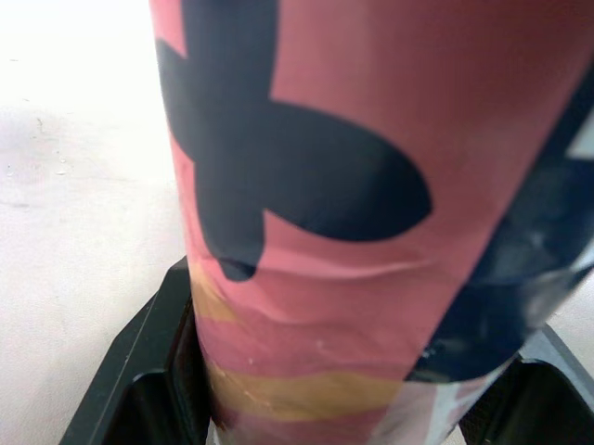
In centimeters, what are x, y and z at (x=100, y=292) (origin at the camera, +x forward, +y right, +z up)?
(9.8, -5.4, -1.9)

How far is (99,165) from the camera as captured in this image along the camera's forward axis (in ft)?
0.45

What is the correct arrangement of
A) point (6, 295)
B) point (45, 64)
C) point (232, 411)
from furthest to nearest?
point (45, 64) → point (6, 295) → point (232, 411)

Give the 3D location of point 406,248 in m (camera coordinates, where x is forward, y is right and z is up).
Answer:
(0.053, 0.015, -0.004)

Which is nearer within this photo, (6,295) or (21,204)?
(6,295)

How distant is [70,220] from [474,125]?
118mm

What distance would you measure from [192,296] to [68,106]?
0.469ft

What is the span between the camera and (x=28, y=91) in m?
0.16

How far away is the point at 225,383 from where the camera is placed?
0.206 ft

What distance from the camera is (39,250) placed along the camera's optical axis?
0.10 meters

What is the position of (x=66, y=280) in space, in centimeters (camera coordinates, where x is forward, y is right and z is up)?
(10.0, -6.4, -1.6)

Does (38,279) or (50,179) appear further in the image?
(50,179)

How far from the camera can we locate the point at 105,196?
12.6cm

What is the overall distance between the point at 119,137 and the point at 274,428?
134 millimetres

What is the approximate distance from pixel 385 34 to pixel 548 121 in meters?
0.02

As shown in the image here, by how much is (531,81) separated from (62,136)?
0.526 ft

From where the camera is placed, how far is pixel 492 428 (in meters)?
0.07

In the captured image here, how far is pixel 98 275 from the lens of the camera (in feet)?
0.34

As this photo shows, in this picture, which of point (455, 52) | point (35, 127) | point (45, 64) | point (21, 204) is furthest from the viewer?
point (45, 64)

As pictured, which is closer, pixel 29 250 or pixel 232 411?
pixel 232 411

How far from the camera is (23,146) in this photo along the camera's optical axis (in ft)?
0.45

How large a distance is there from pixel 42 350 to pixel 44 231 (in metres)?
0.04

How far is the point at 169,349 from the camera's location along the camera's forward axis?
0.06 m
